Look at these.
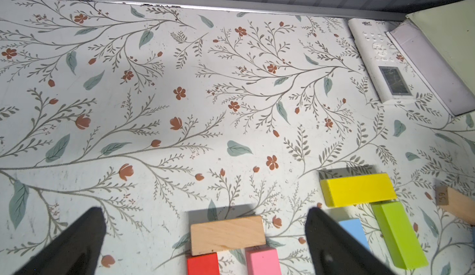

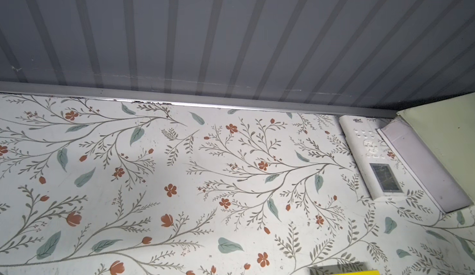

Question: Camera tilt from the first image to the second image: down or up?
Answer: up

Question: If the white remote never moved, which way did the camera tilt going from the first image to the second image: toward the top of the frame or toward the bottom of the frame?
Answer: toward the top of the frame

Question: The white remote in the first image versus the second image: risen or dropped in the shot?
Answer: risen

